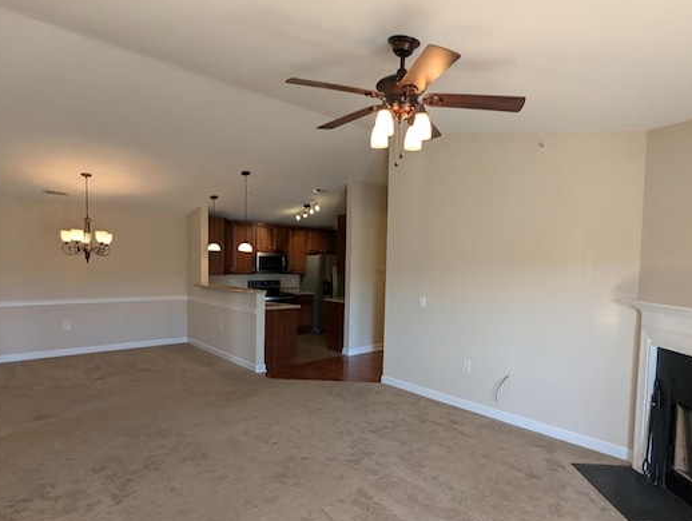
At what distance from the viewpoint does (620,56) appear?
222cm

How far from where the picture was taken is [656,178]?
2993 mm

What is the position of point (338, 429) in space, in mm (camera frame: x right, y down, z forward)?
(-66, 1493, 3463)

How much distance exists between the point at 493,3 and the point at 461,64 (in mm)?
591

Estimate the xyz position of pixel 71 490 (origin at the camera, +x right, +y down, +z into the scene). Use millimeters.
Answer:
(-1740, 1464, 2459)

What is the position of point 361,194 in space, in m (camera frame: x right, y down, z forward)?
(0.24, -1.01, 6.32)

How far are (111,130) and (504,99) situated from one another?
12.3 ft

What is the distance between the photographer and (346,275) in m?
6.20

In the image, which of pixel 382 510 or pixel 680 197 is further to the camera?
pixel 680 197

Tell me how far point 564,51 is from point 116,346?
23.3ft

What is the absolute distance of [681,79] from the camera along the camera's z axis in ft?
7.69

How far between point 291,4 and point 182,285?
19.9 feet

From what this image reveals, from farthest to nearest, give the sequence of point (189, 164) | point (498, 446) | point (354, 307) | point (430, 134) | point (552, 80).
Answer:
point (354, 307), point (189, 164), point (498, 446), point (552, 80), point (430, 134)

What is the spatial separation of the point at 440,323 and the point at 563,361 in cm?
122

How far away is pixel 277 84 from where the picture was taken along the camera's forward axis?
3.27 m

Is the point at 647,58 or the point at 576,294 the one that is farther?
the point at 576,294

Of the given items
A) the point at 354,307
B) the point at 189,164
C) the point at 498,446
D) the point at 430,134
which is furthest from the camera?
the point at 354,307

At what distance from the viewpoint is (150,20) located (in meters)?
2.41

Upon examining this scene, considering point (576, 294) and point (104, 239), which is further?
point (104, 239)

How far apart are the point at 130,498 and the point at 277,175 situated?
14.3 ft

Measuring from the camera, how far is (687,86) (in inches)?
94.7

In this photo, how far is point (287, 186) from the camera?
247 inches

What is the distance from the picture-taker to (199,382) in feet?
15.8
